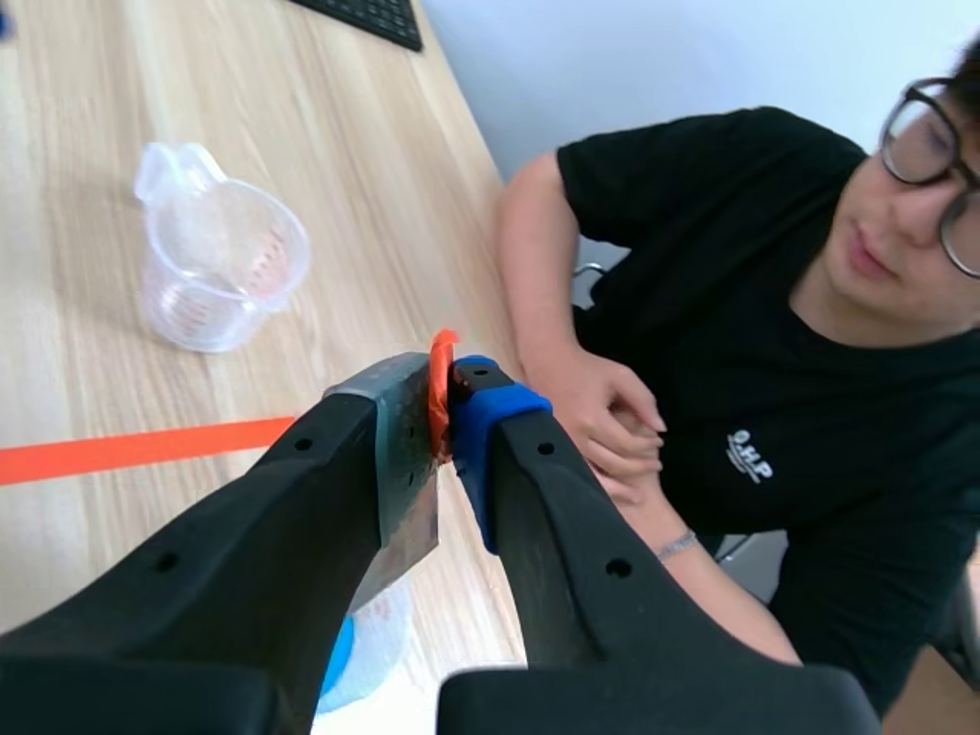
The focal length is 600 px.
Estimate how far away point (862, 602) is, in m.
0.514
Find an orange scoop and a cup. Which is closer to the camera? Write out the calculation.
Orange scoop: pixel (437, 394), depth ≈ 12.3 cm
Cup: pixel (225, 261), depth ≈ 42.5 cm
Comparison: 12.3 < 42.5
Closer to the camera: orange scoop
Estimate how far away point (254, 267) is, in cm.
42.4
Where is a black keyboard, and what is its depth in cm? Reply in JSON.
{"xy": [400, 26], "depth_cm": 75.0}
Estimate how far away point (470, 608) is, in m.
0.434
